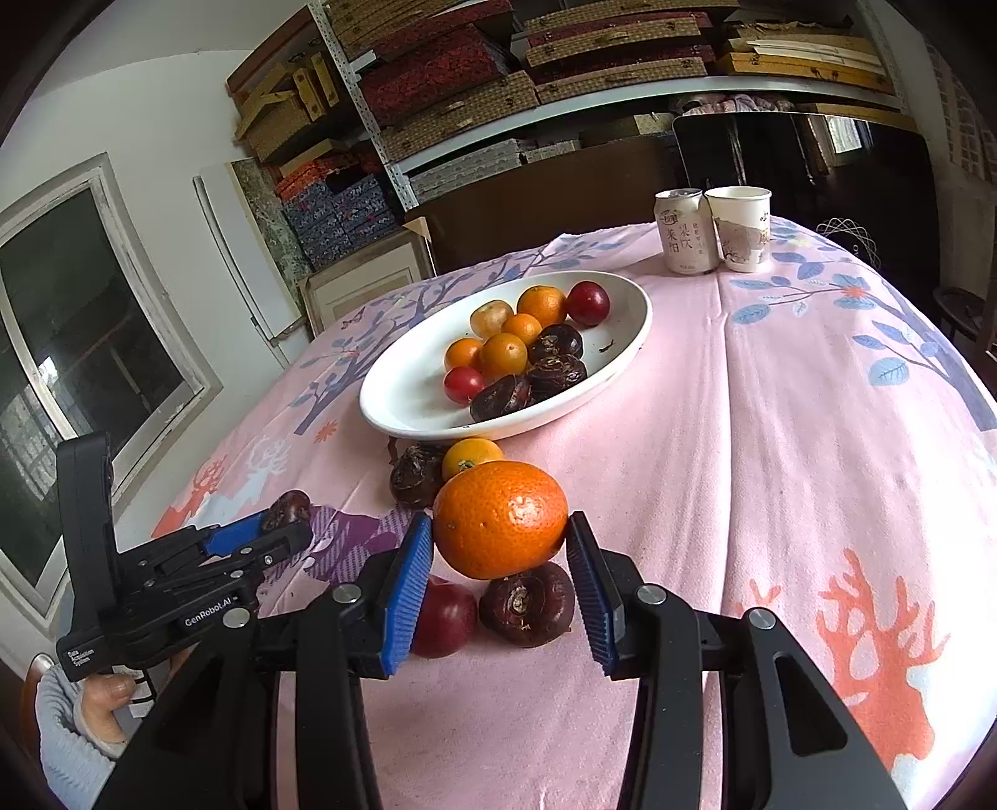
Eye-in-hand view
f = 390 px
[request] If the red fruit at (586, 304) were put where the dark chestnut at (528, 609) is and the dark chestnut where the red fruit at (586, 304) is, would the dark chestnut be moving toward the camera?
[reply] no
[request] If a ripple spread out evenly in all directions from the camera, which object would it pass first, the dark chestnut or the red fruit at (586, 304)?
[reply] the dark chestnut
